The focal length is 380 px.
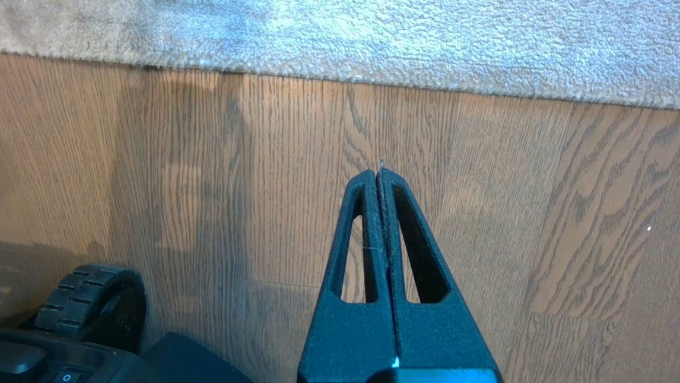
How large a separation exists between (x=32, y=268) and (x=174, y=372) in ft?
0.891

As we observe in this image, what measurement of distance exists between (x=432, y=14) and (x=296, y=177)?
9.36 inches

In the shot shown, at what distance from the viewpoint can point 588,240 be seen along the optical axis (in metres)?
0.453

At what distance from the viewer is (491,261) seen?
18.63 inches

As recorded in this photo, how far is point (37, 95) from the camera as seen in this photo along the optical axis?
48.4cm

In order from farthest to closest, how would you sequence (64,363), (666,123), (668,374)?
1. (668,374)
2. (666,123)
3. (64,363)

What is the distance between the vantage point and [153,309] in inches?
21.87

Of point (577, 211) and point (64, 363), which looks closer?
point (64, 363)

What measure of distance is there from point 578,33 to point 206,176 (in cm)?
45.0

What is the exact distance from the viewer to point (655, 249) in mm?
450

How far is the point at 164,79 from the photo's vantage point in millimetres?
461

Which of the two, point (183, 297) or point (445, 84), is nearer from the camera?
point (445, 84)

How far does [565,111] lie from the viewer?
0.417 metres

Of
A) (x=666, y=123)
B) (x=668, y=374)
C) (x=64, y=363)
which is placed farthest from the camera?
(x=668, y=374)

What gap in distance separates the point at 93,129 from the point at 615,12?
1.994 feet

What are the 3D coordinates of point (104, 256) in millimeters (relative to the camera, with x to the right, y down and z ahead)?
(-332, 92, 540)

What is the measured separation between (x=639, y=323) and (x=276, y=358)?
48.8 cm

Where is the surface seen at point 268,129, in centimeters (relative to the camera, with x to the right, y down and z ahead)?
(-8.5, -7.4, 46.3)

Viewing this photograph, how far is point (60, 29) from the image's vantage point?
1.419 feet

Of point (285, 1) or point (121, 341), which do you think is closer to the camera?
point (285, 1)

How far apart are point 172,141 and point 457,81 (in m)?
0.348

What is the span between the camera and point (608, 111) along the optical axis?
1.356 feet

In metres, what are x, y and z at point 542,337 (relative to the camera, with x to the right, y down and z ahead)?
(0.267, 0.192, 0.492)
